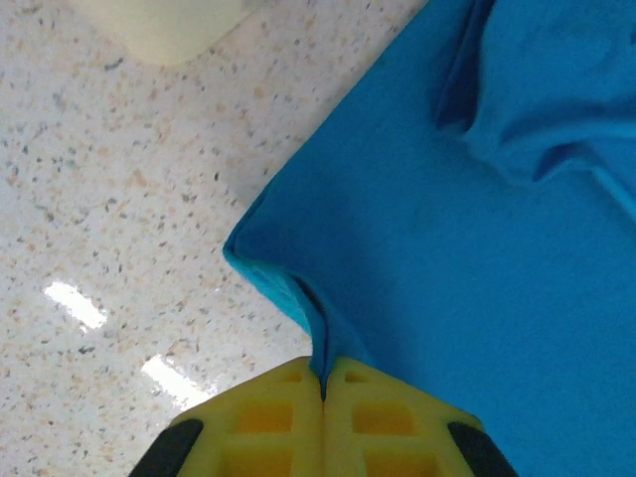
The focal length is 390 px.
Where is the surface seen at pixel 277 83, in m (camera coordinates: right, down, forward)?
(-0.017, -0.065, 0.164)

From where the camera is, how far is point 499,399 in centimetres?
20.4

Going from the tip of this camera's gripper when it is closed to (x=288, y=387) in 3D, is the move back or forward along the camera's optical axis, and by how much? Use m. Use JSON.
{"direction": "back", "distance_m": 0.019}

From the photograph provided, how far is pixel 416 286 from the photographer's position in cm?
18.7

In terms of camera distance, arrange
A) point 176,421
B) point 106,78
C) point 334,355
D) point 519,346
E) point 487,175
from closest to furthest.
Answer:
point 176,421
point 334,355
point 106,78
point 487,175
point 519,346

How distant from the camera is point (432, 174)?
17.7cm

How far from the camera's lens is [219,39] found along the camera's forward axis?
0.513ft

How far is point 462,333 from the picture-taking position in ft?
0.64

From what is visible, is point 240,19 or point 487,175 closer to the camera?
point 240,19

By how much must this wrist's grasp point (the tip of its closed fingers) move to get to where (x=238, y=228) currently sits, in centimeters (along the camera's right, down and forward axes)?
(-3.6, -3.8, 7.3)

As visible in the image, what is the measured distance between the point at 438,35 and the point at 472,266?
0.11 m

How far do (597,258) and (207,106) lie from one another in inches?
8.03

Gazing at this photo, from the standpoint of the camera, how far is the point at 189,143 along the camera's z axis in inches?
6.33

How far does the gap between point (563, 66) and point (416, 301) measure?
127 millimetres

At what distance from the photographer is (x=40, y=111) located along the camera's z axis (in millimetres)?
149

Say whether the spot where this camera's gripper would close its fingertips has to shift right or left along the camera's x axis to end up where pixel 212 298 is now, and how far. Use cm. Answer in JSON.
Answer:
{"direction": "left", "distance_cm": 4.8}

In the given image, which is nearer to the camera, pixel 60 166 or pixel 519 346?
pixel 60 166

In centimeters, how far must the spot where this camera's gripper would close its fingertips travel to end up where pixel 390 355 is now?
10.5

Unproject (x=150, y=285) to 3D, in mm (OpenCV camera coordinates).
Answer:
(-72, 21, 166)

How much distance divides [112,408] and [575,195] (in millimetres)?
240

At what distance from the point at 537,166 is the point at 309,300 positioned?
0.451 feet

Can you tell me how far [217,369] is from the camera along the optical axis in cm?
17.7

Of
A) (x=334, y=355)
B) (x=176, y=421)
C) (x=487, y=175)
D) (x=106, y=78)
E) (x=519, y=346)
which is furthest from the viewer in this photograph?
(x=519, y=346)

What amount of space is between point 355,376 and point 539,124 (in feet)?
0.50

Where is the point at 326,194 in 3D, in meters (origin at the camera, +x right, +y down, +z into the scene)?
(0.004, -0.019, 0.173)

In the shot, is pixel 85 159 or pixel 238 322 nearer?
pixel 85 159

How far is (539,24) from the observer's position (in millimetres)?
170
